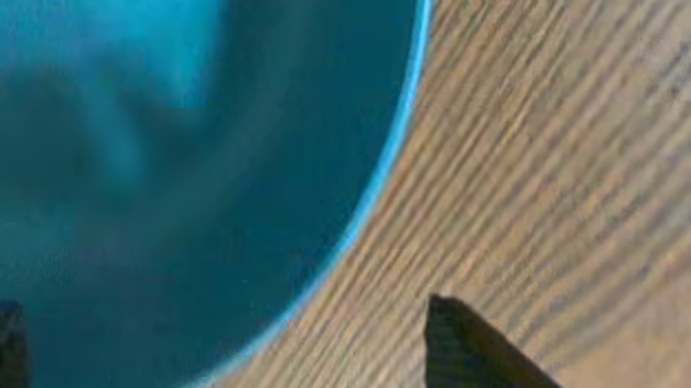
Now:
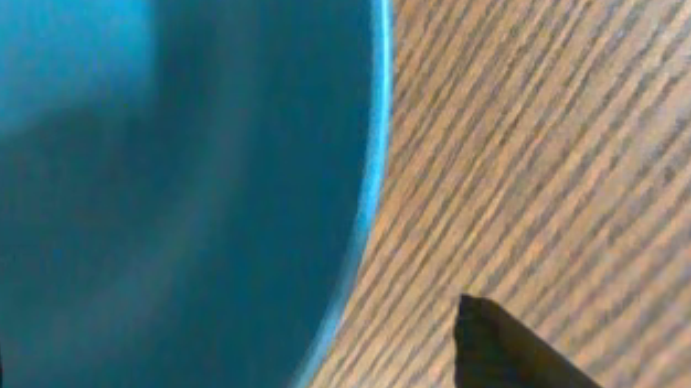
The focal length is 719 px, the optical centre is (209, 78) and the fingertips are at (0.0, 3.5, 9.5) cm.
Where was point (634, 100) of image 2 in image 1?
[643, 25]
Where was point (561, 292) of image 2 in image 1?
[577, 197]
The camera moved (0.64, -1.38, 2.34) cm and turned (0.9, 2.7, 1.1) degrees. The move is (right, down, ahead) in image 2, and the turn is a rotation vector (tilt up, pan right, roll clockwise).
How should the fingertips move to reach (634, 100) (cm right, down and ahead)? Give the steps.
Match in image 1: (643, 25)
Lens distortion: small
With the camera's turn undone = (643, 25) rotated by (-0.9, -2.7, -1.1) degrees = (597, 30)
Disparity in y = 30 - 100 = -70 px
Pixels from centre = 30 - 78 = -48 px
Depth = (focal length * move down - pixels from centre * move ahead) / disparity = (719 * (-1.38) - (-48) * 2.34) / (-70) = (-992.22 - (-112.32)) / (-70) = -879.9 / (-70) = 12.6 cm
Right of the camera = (x - centre x) * depth / focal length = (634 - 209) * 12.6 / 719 = 7.4 cm
Down from the camera = (y - centre y) * depth / focal length = (100 - 78) * 12.6 / 719 = 0.4 cm
From the fingertips = (right, down, depth) - fingertips = (7.4, 0.4, 12.6) - (0.0, 3.5, 9.5) = (7.4, -3.1, 3.1) cm
Between the fingers? no
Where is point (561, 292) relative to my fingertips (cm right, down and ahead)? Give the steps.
Match in image 1: (577, 197)
Lens distortion: small
With the camera's turn undone = (577, 197) rotated by (-0.9, -2.7, -1.1) degrees = (538, 199)
Disparity in y = 199 - 292 = -93 px
Pixels from centre = 199 - 78 = 121 px
Depth = (focal length * move down - pixels from centre * move ahead) / disparity = (719 * (-1.38) - 121 * 2.34) / (-93) = (-992.22 - 283.14) / (-93) = -1275.36 / (-93) = 13.7 cm
Right of the camera = (x - centre x) * depth / focal length = (561 - 209) * 13.7 / 719 = 6.7 cm
Down from the camera = (y - centre y) * depth / focal length = (292 - 78) * 13.7 / 719 = 4.1 cm
From the fingertips = (right, down, depth) - fingertips = (6.7, 4.1, 13.7) - (0.0, 3.5, 9.5) = (6.7, 0.6, 4.2) cm
Between the fingers? no
